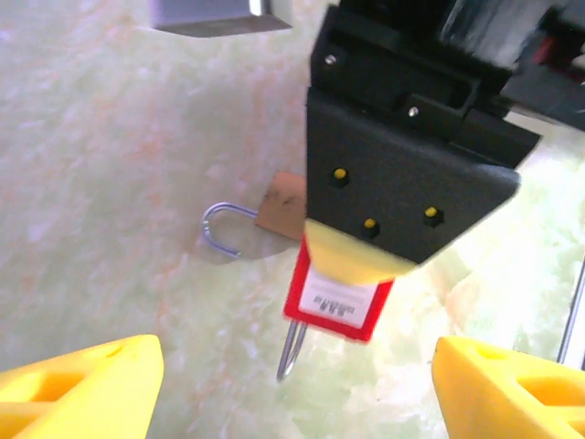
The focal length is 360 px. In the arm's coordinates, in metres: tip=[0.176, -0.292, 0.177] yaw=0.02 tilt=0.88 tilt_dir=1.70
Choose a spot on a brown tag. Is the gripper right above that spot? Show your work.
Brown tag: at (281, 206)
Where the gripper would land: (328, 346)
Offset right in the picture ~ -0.032 m
Offset up in the picture ~ 0.097 m
Picture right, in the arm's axes = (cos(yaw), sin(yaw)) = (cos(0.02), sin(0.02)) = (1.000, 0.020)
Picture up, in the arm's axes = (-sin(yaw), cos(yaw)) = (-0.020, 1.000)
Move = offset right * picture right + offset up * picture up = -0.032 * (1.000, 0.020) + 0.097 * (-0.020, 1.000) = (-0.034, 0.096) m
Target = tip + move = (0.176, -0.292) + (-0.034, 0.096) = (0.142, -0.196) m
Distance to move = sqrt((-0.034)**2 + 0.096**2) = 0.102 m
Lined up (within 0.02 m)? 0.102 >= 0.02, so no
